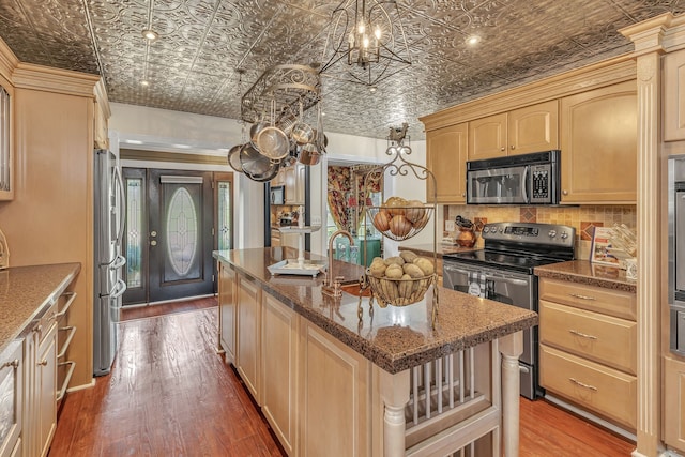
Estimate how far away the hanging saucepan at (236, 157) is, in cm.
305.3
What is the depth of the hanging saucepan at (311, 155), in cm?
252.3
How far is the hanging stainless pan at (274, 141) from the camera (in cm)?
235.7
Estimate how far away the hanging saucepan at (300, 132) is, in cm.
243.9
